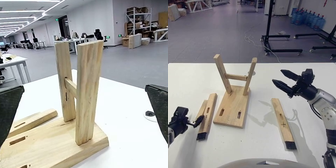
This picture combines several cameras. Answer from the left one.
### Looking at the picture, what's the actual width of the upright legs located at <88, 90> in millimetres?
about 39 millimetres

